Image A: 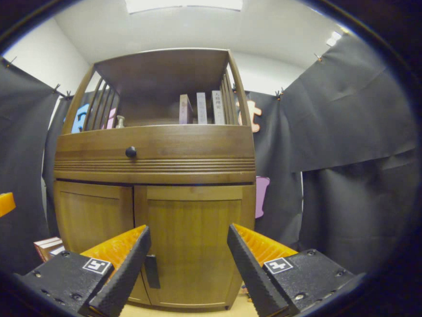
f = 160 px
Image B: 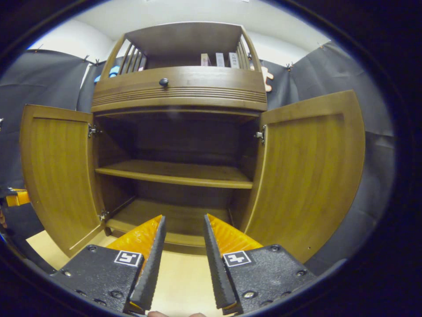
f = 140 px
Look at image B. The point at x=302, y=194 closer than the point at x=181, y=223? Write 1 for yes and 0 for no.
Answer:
1
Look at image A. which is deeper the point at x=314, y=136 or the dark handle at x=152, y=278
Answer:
point at x=314, y=136
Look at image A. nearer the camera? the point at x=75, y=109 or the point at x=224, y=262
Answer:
point at x=224, y=262
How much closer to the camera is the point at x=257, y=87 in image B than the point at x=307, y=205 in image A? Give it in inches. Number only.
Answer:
20.2
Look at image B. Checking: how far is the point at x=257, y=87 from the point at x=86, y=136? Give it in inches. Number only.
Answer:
21.5
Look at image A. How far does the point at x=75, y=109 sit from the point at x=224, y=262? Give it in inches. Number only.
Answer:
26.3
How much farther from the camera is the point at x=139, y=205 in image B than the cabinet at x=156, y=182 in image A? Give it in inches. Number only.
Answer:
14.0
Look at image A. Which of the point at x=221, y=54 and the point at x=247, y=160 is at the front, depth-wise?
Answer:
point at x=247, y=160
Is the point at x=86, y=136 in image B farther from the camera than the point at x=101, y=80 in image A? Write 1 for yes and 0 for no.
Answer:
0
